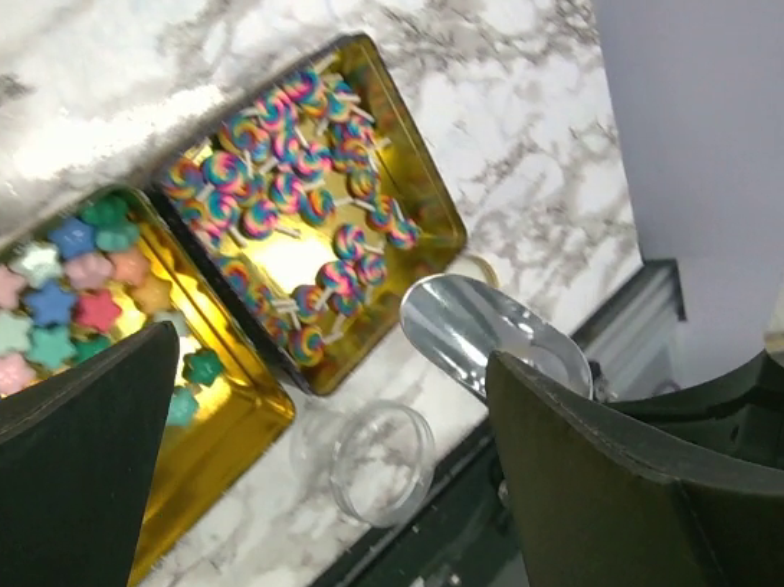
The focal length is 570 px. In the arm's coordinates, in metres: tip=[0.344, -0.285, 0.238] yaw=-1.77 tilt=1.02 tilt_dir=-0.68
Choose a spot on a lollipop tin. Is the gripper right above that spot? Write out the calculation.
Lollipop tin: pixel (307, 202)
Spot straight below the gripper: (119, 322)
Error right in the image ≈ 0.122 m
Error up in the image ≈ 0.077 m
Image right, in the arm's axes = (cos(yaw), sin(yaw)) = (cos(-1.77), sin(-1.77)) = (-0.198, -0.980)
Image up, in the arm's axes = (-sin(yaw), cos(yaw)) = (0.980, -0.198)
Move = error right × image right + error up × image up = 0.122 × (-0.198, -0.980) + 0.077 × (0.980, -0.198) = (0.051, -0.135) m
Goal = tip + move = (0.344, -0.285) + (0.051, -0.135) = (0.395, -0.420) m
Distance to move = √(0.051² + (-0.135)²) = 0.144 m
Lined up (within 0.02 m)? 0.144 ≥ 0.02, so no
